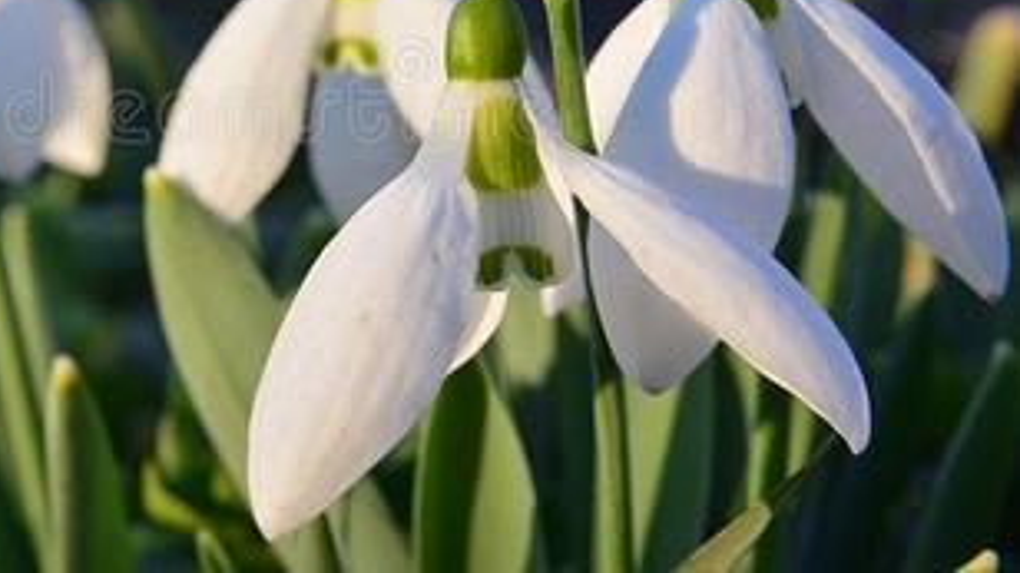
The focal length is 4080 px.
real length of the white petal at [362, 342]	0.9 inches
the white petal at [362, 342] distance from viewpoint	8.4 inches
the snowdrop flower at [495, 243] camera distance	8.8 inches
